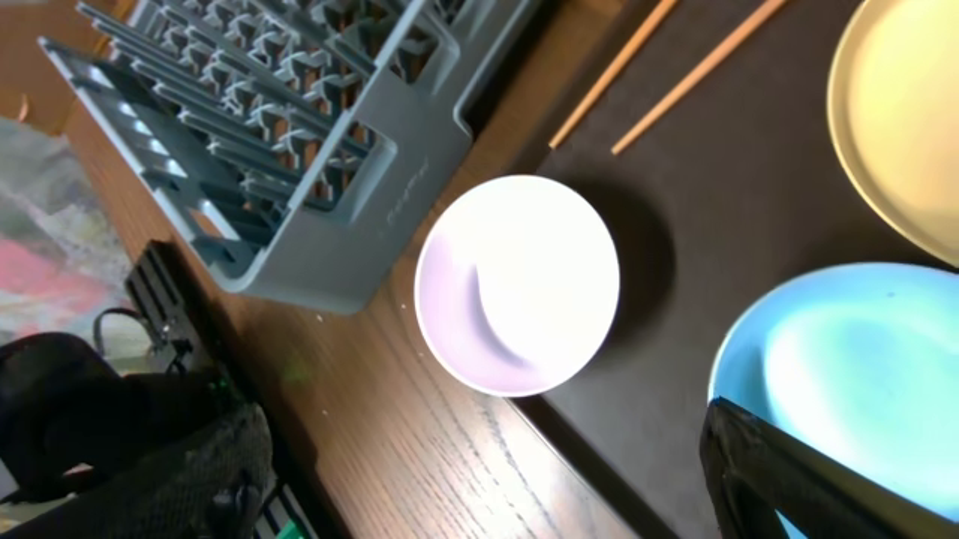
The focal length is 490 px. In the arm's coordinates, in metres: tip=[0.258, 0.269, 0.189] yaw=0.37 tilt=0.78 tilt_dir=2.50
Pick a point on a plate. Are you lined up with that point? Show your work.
Plate: at (893, 75)
Where the gripper would land if it went straight down: (643, 399)
Offset right in the picture ≈ 0.126 m
Offset up in the picture ≈ 0.153 m
Picture right, in the arm's axes = (cos(yaw), sin(yaw)) = (cos(0.37), sin(0.37)) = (0.932, 0.362)
Picture up, in the arm's axes = (-sin(yaw), cos(yaw)) = (-0.362, 0.932)
Move = offset right · picture right + offset up · picture up = 0.126 · (0.932, 0.362) + 0.153 · (-0.362, 0.932) = (0.062, 0.188) m
Goal = tip + move = (0.258, 0.269) + (0.062, 0.188) = (0.320, 0.457) m
Distance to move = √(0.062² + 0.188²) = 0.198 m
Lined up (within 0.02 m)? 0.198 ≥ 0.02, so no
